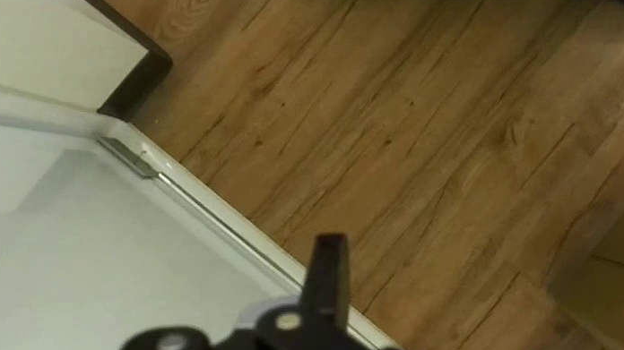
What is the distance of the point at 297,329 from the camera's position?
11.4 cm

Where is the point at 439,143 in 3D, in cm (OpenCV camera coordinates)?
(23.5, -5.8, 119.0)

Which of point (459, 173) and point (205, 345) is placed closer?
point (205, 345)

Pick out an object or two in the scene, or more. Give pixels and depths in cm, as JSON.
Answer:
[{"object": "metal sill", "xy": [232, 231], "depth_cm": 117.8}]

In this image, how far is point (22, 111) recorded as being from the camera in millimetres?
941

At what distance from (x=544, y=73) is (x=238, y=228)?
621mm

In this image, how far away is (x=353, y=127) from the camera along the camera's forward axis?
3.965 ft

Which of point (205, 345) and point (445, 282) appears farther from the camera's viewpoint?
point (445, 282)

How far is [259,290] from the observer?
1113mm

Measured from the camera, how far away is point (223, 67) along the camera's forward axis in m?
1.236

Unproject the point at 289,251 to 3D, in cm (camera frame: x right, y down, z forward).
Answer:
(-3.9, 14.2, 121.9)

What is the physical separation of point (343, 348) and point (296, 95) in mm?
1129

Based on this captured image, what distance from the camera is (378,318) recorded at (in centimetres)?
119.7

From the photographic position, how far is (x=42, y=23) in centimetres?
85.0

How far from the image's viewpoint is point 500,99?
117.7 centimetres

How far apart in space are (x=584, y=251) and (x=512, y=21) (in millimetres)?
445

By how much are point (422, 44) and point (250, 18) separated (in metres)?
0.316
